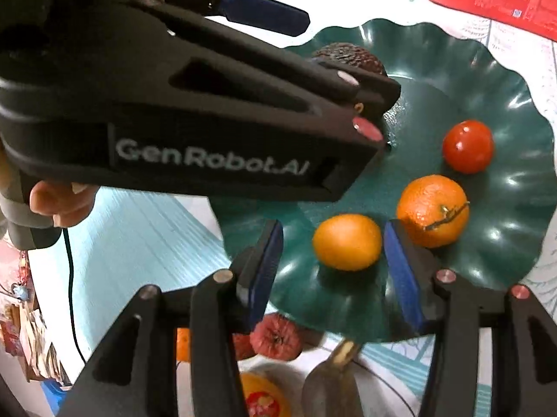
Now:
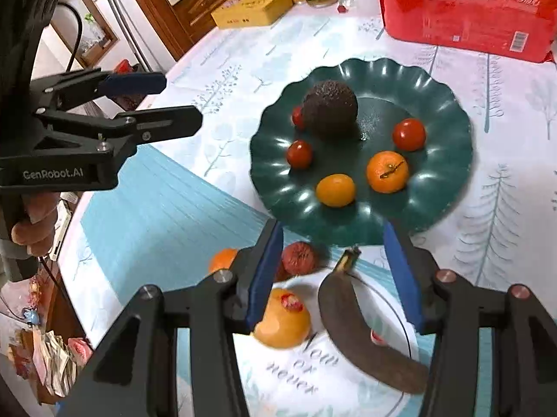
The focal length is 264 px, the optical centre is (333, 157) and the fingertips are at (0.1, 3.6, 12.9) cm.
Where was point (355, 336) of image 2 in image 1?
out of view
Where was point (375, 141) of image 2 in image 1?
[412, 149]
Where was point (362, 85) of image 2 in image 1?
[393, 58]
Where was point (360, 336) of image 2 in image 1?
out of view
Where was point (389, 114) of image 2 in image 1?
[434, 108]
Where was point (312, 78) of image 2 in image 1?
[318, 40]
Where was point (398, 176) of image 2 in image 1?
[455, 228]
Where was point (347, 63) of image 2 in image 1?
[372, 25]
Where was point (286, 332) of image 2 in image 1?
out of view
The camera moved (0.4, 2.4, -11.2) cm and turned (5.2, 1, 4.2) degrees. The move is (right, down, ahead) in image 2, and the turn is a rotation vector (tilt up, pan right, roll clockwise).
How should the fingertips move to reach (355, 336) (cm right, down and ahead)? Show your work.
In image 1: out of view, so can't triangulate
Depth by eye ~ 16.6 cm
Right of the camera ~ 1.7 cm
Down from the camera ~ 13.7 cm
Offset = (right, down, depth) - fingertips = (1.7, 13.7, 16.6) - (0.1, 3.6, 12.9) = (1.6, 10.1, 3.7) cm
Between the fingers? no
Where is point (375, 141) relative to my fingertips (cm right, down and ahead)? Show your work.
In image 1: (412, 149)
Lens distortion: small
Corrected for the turn = (412, 149) rotated by (-5.2, -1, -4.2) degrees = (407, 167)
Shift in x = 407 - 375 = 32 px
Pixels from centre = 407 - 333 = 74 px
Depth = (focal length * move right - pixels from centre * move ahead) / shift = (264 * 0.4 - 74 * (-11.2)) / 32 = (105.6 - (-828.8)) / 32 = 934.4 / 32 = 29.2 cm
Right of the camera = (x - centre x) * depth / focal length = (375 - 333) * 29.2 / 264 = 4.6 cm
Down from the camera = (y - centre y) * depth / focal length = (141 - 157) * 29.2 / 264 = -1.8 cm
Offset = (right, down, depth) - fingertips = (4.6, -1.8, 29.2) - (0.1, 3.6, 12.9) = (4.5, -5.4, 16.3) cm
Between the fingers? no
